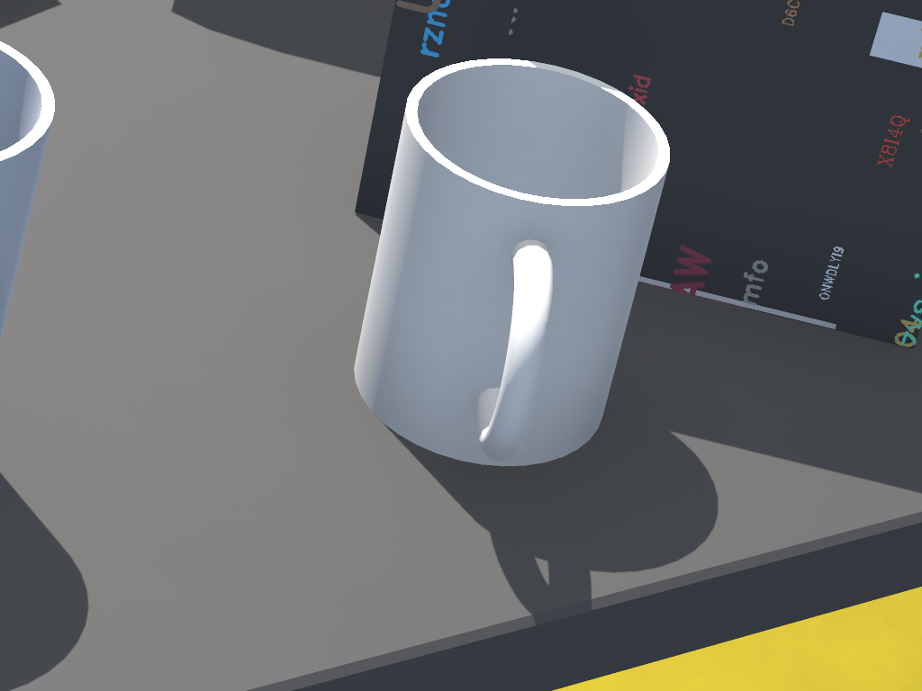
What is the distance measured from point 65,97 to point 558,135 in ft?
0.574

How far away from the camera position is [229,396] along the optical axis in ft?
2.594

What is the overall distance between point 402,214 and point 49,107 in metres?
0.112

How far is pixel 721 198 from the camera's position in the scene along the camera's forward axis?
2.788 ft

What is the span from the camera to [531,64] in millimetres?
793

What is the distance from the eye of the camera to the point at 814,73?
2.699 feet

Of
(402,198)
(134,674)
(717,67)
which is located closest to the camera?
(134,674)

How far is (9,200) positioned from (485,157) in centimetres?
17.0

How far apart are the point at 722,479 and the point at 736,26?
0.126m

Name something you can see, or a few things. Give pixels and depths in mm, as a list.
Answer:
- mug (508, 260): 748 mm

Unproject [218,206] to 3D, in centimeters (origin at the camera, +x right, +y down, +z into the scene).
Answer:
(-7.1, -4.1, 86.3)

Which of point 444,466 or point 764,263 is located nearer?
point 444,466

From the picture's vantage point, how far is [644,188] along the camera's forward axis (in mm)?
752

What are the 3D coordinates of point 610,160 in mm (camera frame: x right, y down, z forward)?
(41, -50, 797)

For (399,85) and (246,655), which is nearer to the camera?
(246,655)

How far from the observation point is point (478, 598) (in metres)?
0.742

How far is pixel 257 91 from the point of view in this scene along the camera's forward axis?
91.9 centimetres

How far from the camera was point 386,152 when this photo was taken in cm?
86.0
